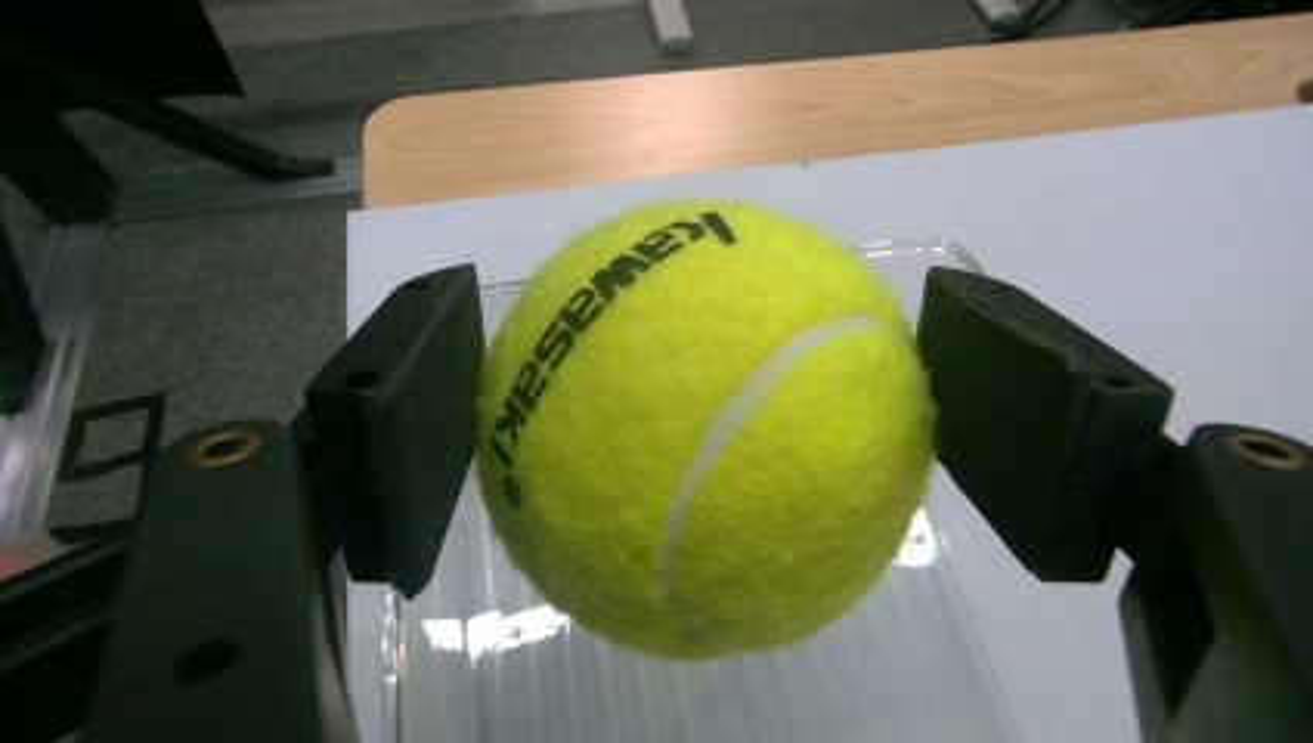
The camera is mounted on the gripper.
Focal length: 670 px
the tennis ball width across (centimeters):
5.4
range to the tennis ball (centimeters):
6.7
